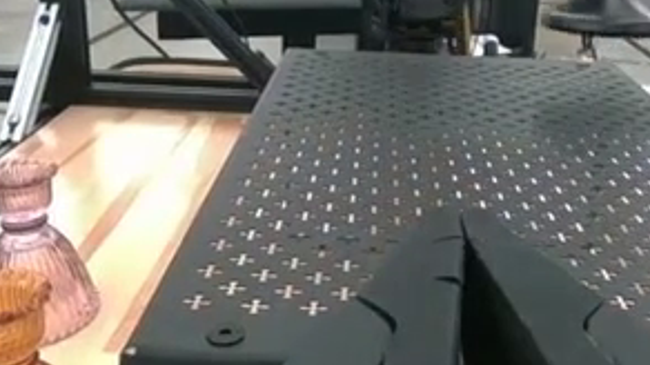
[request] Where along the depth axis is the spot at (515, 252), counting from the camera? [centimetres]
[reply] 8.6 centimetres
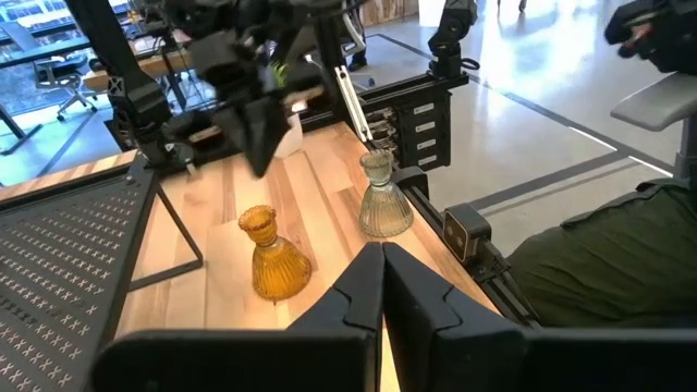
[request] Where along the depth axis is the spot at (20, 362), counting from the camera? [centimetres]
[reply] 20.7 centimetres
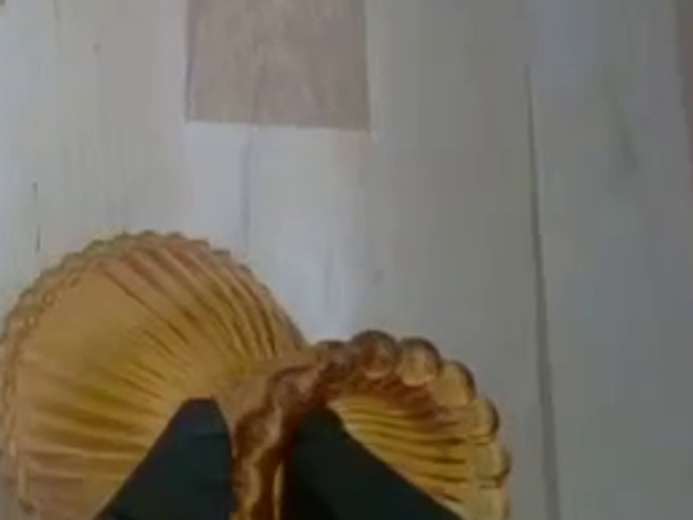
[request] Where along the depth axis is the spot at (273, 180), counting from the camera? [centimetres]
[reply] 20.4 centimetres
